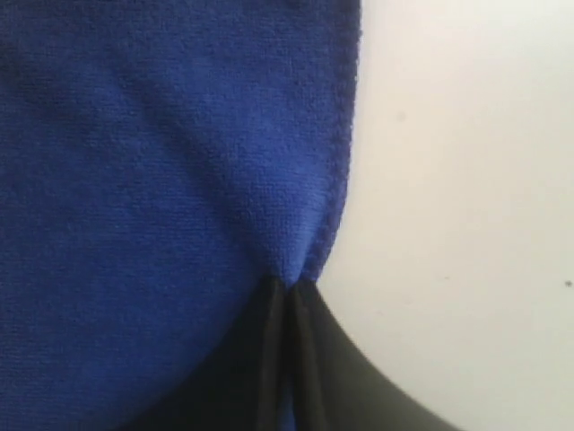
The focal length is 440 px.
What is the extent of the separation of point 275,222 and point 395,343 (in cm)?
4.8

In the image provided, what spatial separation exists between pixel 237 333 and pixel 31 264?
0.222 ft

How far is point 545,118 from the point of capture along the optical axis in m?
0.123

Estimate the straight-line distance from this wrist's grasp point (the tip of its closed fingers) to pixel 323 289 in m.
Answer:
0.013

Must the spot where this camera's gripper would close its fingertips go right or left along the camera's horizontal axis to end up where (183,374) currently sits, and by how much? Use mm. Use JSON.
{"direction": "left", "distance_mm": 28}

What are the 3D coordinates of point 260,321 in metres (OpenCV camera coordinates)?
(-0.005, 0.026, 0.092)

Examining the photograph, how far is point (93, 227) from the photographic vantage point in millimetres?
121

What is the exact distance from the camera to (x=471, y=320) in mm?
123

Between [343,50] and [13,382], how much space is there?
127mm

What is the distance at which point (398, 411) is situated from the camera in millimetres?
63

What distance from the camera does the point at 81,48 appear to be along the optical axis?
0.120 metres

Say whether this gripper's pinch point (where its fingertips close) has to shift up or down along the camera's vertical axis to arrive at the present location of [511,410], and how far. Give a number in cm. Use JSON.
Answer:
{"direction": "down", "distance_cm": 2.7}

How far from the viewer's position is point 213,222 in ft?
0.403

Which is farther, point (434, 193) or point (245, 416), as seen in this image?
point (434, 193)

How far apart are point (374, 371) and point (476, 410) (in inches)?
2.63

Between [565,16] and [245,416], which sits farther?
[565,16]

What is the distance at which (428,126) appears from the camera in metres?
0.124

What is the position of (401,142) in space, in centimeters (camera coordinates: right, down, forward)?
(3.2, -1.6, 12.4)

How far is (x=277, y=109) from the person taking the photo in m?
0.123

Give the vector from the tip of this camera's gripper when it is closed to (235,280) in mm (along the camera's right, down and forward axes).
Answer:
(-13, -9, 3)

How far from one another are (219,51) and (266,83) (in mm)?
16

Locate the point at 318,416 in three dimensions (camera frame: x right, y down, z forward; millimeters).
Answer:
(5, 30, 61)

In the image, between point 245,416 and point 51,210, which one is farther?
point 51,210

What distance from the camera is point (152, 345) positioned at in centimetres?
12.2
